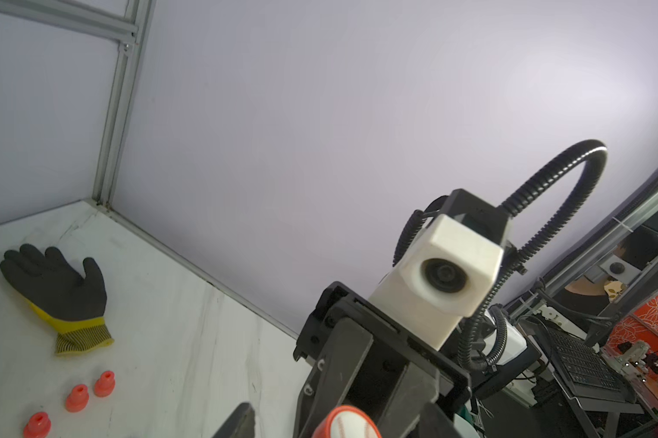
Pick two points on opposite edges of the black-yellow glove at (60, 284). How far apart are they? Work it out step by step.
Real span ≈ 22.8 cm
Endpoints: (35, 247), (102, 346)
Apparent span = √((102 - 35)² + (346 - 247)²) = 120 px
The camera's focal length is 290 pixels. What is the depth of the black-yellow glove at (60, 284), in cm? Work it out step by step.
Distance = focal length · real span / apparent span = 290 · 22.8 / 120 = 55.1 cm
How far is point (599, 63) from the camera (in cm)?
50.2
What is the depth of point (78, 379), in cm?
46.3
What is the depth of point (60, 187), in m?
0.65
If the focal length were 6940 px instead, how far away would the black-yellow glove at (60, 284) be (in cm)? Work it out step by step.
Distance = focal length · real span / apparent span = 6940 · 22.8 / 120 = 1318.6 cm
